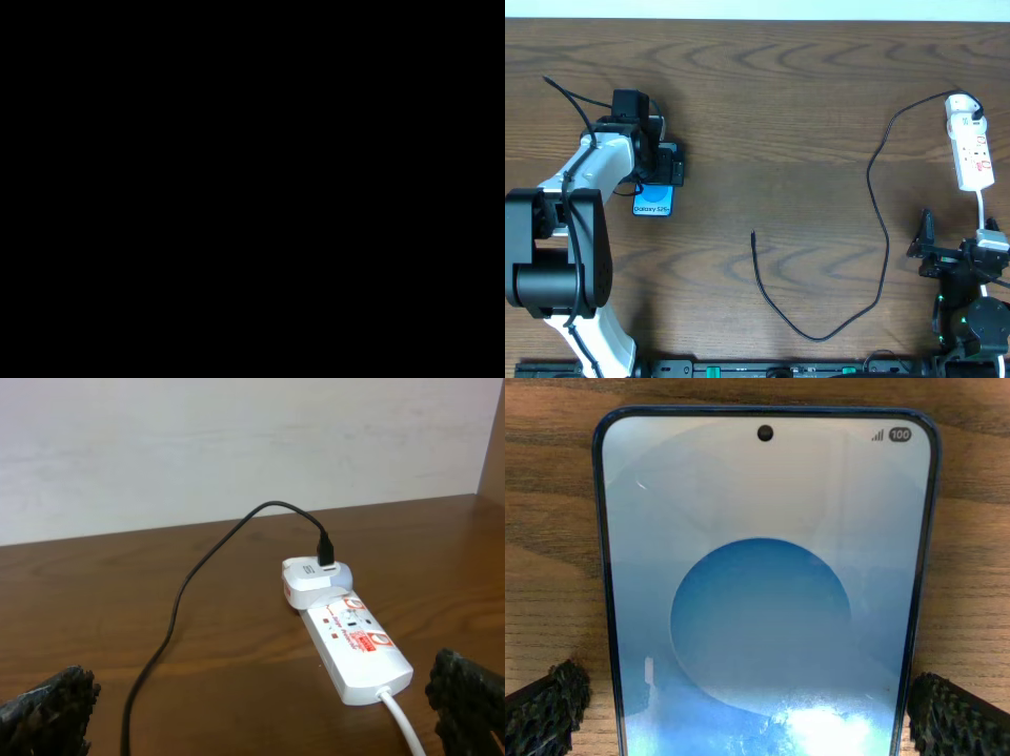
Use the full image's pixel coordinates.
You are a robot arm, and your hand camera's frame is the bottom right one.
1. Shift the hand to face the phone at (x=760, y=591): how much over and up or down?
About 0.4 centimetres right and 3.1 centimetres up.
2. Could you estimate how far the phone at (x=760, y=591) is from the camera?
8.3 centimetres or so.
